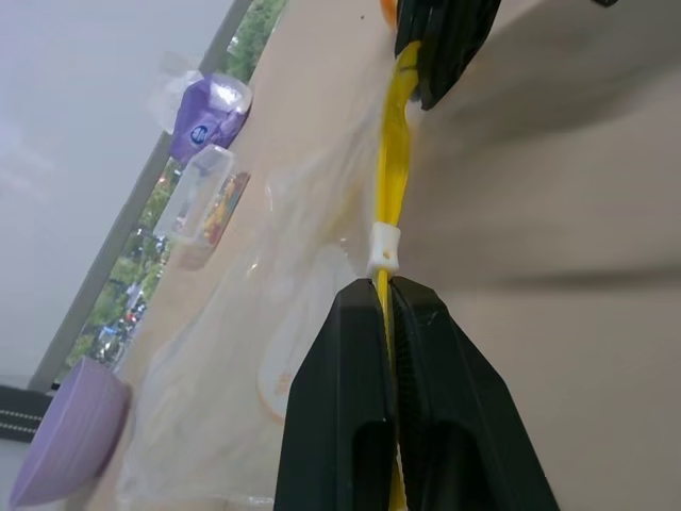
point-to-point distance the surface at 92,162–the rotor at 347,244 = rotor not visible
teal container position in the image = no teal container visible
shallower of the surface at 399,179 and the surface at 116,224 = the surface at 399,179
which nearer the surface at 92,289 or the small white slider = the small white slider
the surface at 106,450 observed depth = 13.2 in
